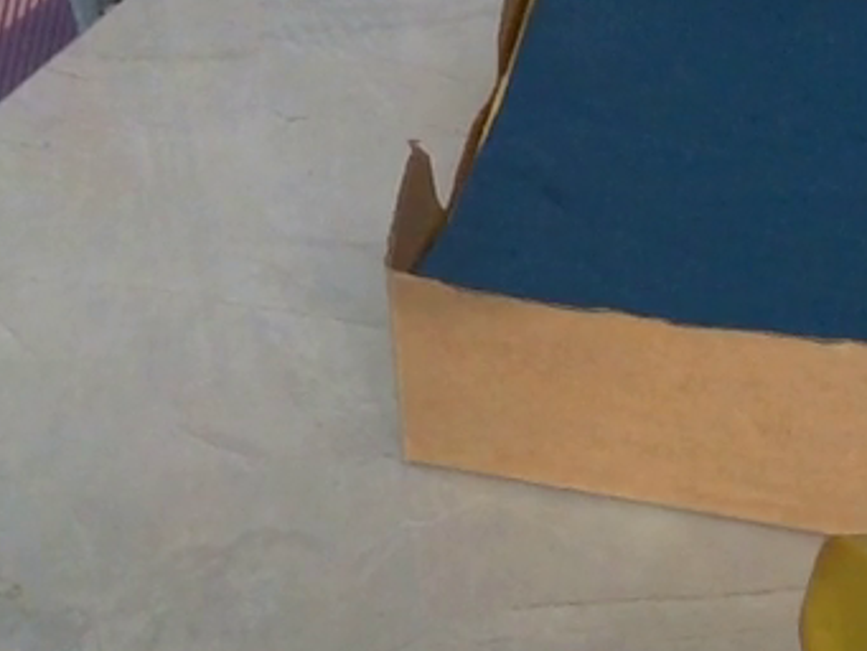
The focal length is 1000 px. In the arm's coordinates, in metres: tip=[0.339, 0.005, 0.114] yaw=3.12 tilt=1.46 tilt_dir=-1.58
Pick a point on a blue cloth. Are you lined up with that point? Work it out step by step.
Blue cloth: at (748, 153)
Going straight down, the gripper lands: below the image
Offset right in the image: about 0.114 m
Offset up in the image: about 0.172 m
Image right, in the arm's axes = (cos(yaw), sin(yaw)) = (cos(3.12), sin(3.12)) = (-1.000, 0.022)
Image up, in the arm's axes = (-sin(yaw), cos(yaw)) = (-0.022, -1.000)
Move = offset right * image right + offset up * image up = 0.114 * (-1.000, 0.022) + 0.172 * (-0.022, -1.000) = (-0.118, -0.169) m
Goal = tip + move = (0.339, 0.005) + (-0.118, -0.169) = (0.221, -0.164) m
Length of the move = sqrt((-0.118)^2 + (-0.169)^2) = 0.206 m
Lined up (within 0.02 m)? 0.206 >= 0.02, so no
